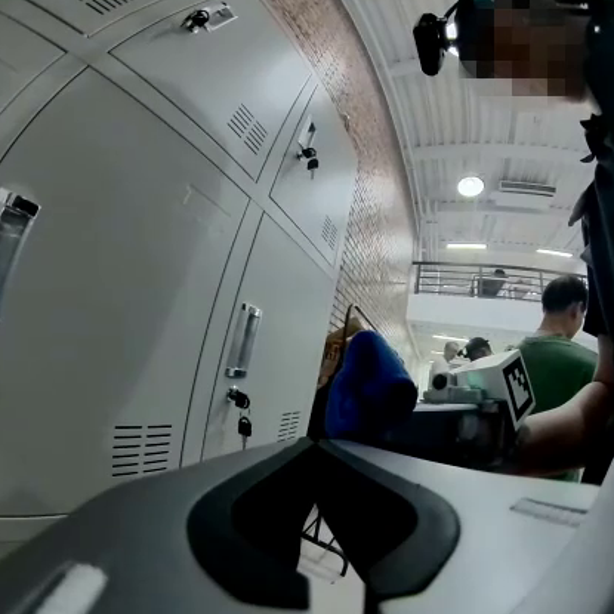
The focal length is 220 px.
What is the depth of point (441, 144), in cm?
331.5
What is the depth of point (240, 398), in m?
0.295
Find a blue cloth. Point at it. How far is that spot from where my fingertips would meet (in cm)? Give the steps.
Where the fingertips would meet: at (329, 436), depth ≈ 11.0 cm
Blue cloth: at (375, 395), depth ≈ 11.7 cm
Forward = object depth - fingertip depth = 11.7 - 11.0 = 0.7 cm
Right of the fingertips ≈ 2.5 cm
Down from the fingertips ≈ -2.0 cm
Straight-line distance = √(forward² + right² + down²) = √(0.7² + 2.5² + (-2.0)²) = 3.3 cm
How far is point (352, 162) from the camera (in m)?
0.603
